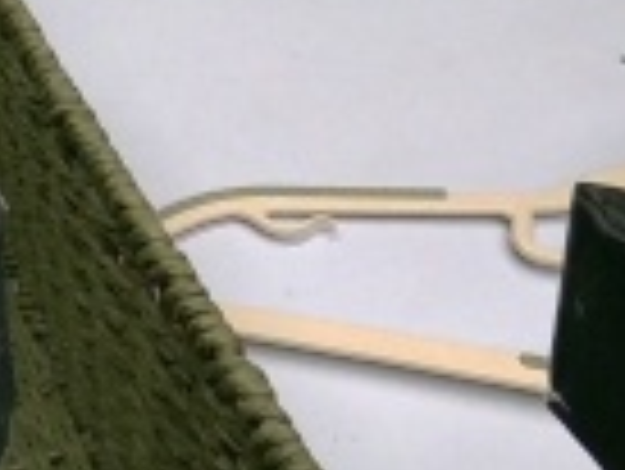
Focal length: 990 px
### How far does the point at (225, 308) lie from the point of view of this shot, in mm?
Roughly 318 millimetres from the viewpoint.

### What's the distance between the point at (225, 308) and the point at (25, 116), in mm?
approx 106 millimetres

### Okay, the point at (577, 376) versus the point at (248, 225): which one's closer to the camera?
That would be the point at (577, 376).

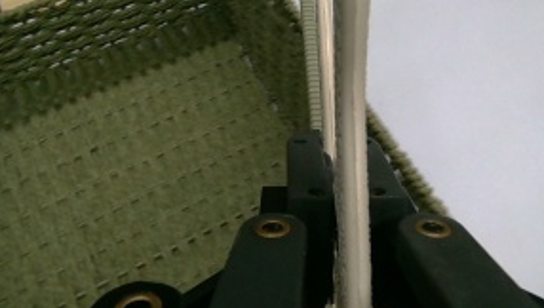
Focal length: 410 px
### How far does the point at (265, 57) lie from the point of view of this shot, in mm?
Roughly 315 millimetres from the viewpoint.

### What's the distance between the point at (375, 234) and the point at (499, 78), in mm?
approx 334 millimetres

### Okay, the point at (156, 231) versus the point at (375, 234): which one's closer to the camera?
That would be the point at (375, 234).

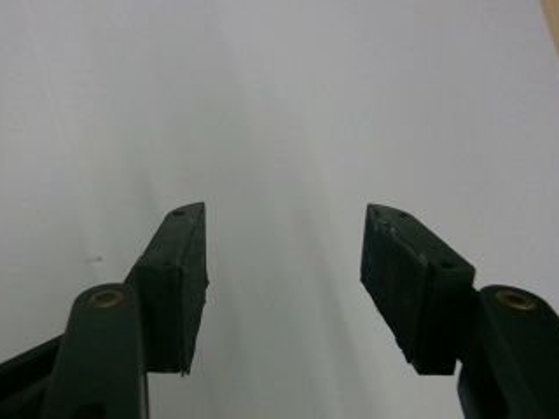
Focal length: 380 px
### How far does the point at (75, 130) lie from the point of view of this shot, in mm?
Roughly 148 millimetres from the viewpoint.

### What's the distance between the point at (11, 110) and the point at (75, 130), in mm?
approx 24 millimetres

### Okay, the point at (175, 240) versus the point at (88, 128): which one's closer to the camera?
That would be the point at (175, 240).

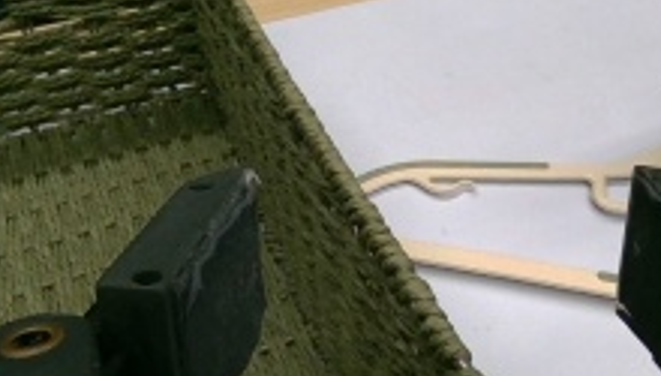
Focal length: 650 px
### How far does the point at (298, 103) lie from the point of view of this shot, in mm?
Roughly 203 millimetres from the viewpoint.

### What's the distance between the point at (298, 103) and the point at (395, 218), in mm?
approx 137 millimetres

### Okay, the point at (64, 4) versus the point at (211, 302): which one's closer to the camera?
That would be the point at (211, 302).

